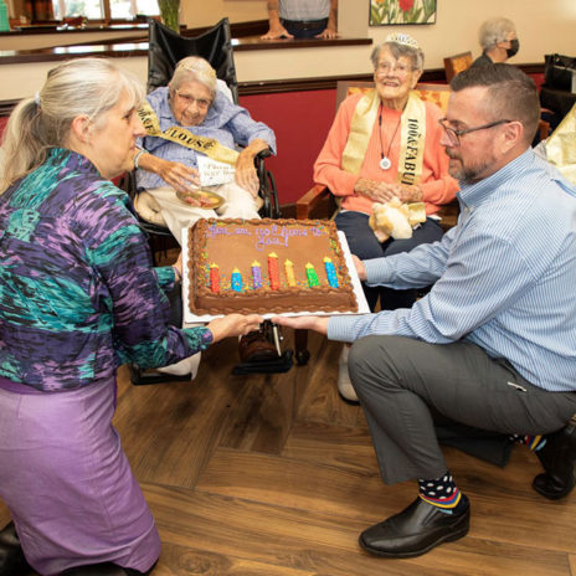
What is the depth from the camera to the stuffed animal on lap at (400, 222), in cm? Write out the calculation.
Edges: (368, 219), (426, 219)
True span parallel to the image plane ≈ 22.0 cm
Span in the image = 426 - 368 = 58 px
Focal length ≈ 630 px
Depth = focal length × true span / span in the image = 630 × 22.0 / 58 = 239.0 cm
